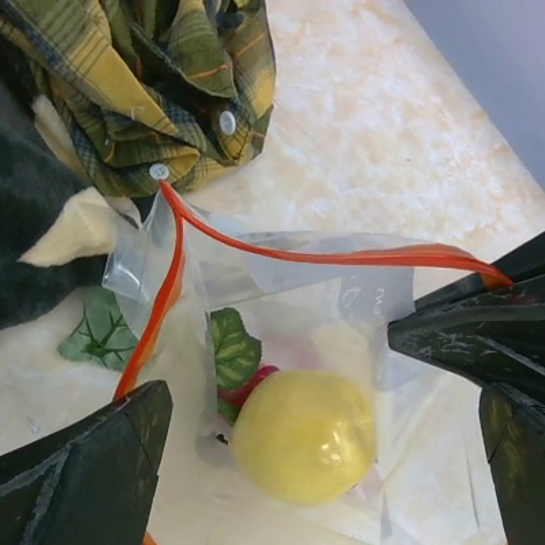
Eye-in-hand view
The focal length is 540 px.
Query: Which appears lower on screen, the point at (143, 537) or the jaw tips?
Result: In the picture, the point at (143, 537) appears lower than the jaw tips.
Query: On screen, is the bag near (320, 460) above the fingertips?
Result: No.
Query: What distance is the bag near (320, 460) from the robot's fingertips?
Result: That's about 5.2 inches.
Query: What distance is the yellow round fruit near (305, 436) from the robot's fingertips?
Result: That's about 5.0 inches.
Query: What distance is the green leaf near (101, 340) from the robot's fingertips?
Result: That's about 10.1 inches.
